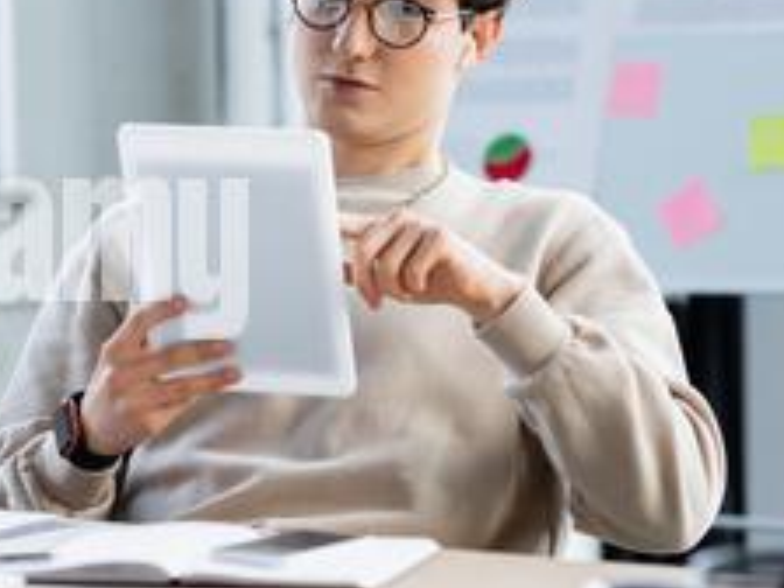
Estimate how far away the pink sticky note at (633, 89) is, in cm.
432.3
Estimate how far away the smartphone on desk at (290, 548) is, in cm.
252.1
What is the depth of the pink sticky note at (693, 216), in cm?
426.1
